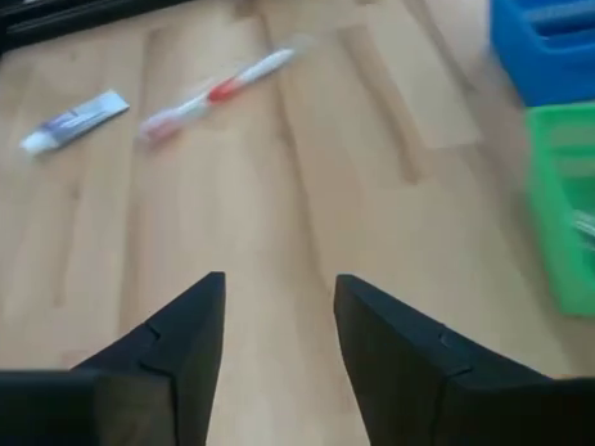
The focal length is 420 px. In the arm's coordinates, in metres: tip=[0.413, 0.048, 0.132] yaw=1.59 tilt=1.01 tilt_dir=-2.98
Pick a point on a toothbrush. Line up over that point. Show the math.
Toothbrush: pixel (215, 93)
Where the gripper would land: (329, 406)
Offset right in the picture ≈ -0.071 m
Offset up in the picture ≈ 0.262 m
Picture right, in the arm's axes = (cos(yaw), sin(yaw)) = (cos(1.59), sin(1.59)) = (-0.019, 1.000)
Picture up, in the arm's axes = (-sin(yaw), cos(yaw)) = (-1.000, -0.019)
Move = offset right · picture right + offset up · picture up = -0.071 · (-0.019, 1.000) + 0.262 · (-1.000, -0.019) = (-0.261, -0.076) m
New position = tip + move = (0.413, 0.048) + (-0.261, -0.076) = (0.152, -0.028) m
Distance to move = √((-0.261)² + (-0.076)²) = 0.272 m
Lined up before moving (within 0.02 m)? 0.272 ≥ 0.02, so no
